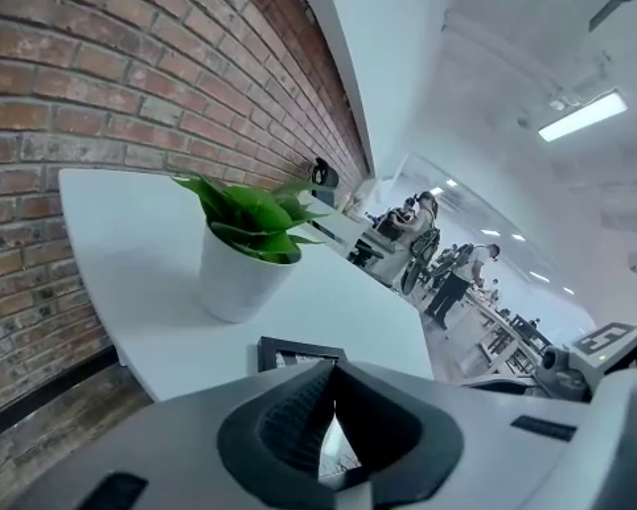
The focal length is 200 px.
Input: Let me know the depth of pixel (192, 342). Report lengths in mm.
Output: I'd say 168 mm.
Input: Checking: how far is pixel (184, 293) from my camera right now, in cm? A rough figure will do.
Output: Estimated at 21 cm.
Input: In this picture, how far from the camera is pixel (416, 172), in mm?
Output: Close to 3371 mm.
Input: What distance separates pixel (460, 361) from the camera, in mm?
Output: About 2316 mm from the camera.
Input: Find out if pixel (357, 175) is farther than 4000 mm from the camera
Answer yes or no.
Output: No.
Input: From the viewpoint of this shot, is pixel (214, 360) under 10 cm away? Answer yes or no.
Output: No.
